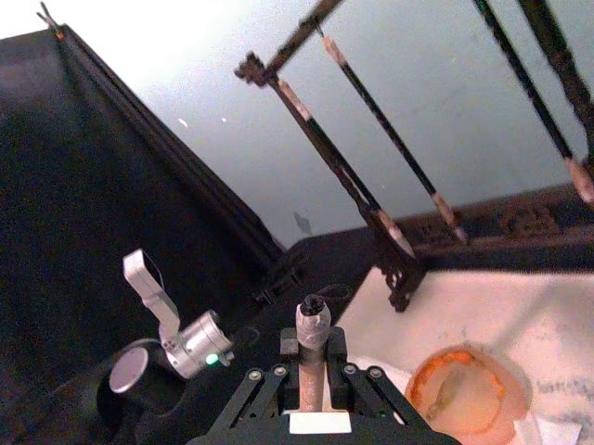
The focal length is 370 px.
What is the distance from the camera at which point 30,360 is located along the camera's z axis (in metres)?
0.821

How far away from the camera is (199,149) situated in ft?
3.471

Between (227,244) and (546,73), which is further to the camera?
(227,244)

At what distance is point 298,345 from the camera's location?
0.147 m

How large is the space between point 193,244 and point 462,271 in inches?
30.74

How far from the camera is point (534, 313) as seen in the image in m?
0.345

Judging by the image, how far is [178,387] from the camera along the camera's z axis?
471 millimetres

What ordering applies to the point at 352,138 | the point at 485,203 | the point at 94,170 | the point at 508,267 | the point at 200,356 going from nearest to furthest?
1. the point at 485,203
2. the point at 508,267
3. the point at 200,356
4. the point at 352,138
5. the point at 94,170

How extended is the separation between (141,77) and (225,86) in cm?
33.8

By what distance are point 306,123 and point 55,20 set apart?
99.3 centimetres

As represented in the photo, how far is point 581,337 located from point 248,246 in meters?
0.910

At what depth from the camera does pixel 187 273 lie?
3.391ft

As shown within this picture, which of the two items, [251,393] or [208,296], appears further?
[208,296]

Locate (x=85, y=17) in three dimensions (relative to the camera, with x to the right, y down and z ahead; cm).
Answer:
(-53.1, -52.4, 91.9)

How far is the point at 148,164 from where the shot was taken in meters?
1.034

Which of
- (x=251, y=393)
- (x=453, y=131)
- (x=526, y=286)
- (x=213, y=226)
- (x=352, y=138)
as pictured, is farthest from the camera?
(x=213, y=226)

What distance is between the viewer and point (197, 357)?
1.515 feet

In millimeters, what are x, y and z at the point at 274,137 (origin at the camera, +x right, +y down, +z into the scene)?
(-44, -184, 788)

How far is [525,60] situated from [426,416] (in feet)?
1.252

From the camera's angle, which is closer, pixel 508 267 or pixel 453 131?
pixel 508 267

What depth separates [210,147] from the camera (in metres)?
1.008

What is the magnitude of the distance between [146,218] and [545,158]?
2.996ft

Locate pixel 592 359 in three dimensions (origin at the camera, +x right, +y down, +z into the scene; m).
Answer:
(0.231, 0.106, 0.281)
